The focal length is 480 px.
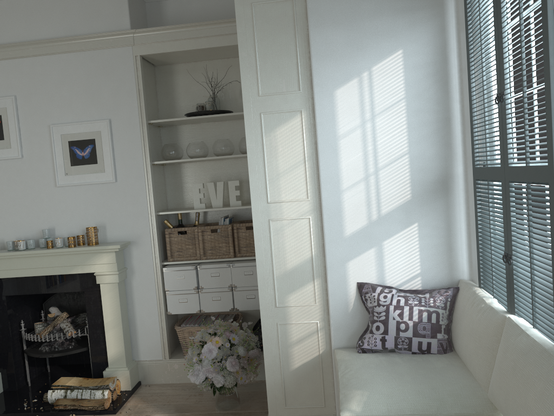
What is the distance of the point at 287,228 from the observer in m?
2.75

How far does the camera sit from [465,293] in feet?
8.09

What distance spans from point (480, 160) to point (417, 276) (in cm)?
73

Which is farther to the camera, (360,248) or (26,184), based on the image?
(26,184)

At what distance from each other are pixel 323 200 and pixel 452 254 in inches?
30.2

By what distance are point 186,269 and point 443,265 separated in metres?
2.00

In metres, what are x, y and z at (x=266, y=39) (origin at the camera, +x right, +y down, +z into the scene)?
(-0.06, -0.94, 2.69)

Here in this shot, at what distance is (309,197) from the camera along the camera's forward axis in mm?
2727

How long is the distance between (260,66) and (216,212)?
1.73 metres

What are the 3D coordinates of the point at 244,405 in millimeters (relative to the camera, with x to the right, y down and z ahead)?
(-230, 1409, 3428)

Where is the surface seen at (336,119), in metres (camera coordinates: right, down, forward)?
(0.33, -0.49, 2.65)

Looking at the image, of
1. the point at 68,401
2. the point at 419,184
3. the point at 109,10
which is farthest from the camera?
the point at 109,10

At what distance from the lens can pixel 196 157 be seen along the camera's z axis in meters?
3.88

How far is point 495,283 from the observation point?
88.1 inches

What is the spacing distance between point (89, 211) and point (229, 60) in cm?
170

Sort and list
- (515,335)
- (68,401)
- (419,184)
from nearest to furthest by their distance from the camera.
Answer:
(515,335)
(419,184)
(68,401)

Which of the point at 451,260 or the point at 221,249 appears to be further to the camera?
the point at 221,249

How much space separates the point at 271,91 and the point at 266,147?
31cm

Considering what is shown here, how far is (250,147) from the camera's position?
274 cm

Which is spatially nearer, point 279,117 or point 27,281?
point 279,117

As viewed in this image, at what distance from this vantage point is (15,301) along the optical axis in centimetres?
399

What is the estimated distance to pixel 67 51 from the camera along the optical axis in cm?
377

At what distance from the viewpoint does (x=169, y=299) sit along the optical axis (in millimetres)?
3830
